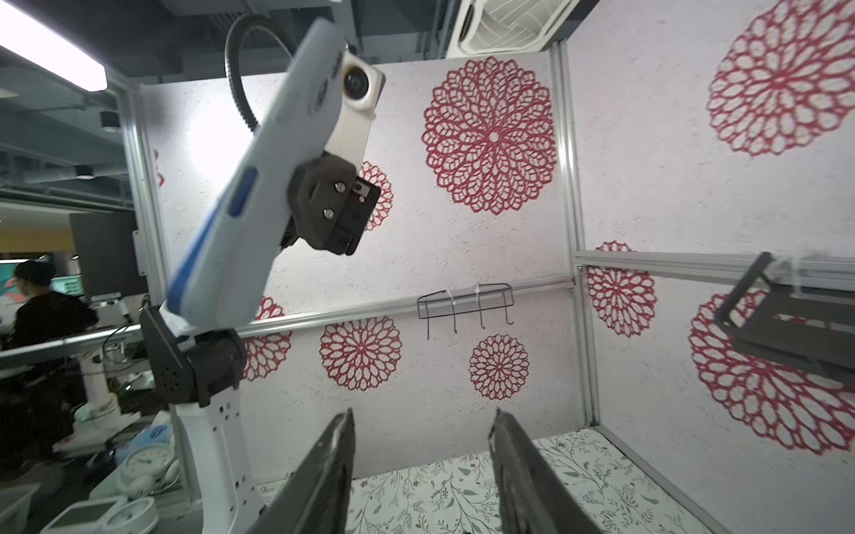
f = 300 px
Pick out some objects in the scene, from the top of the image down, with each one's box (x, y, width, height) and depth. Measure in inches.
1. black monitor: [69, 212, 79, 88], 29.7 in
2. black wire hook rack: [417, 283, 97, 57], 30.1 in

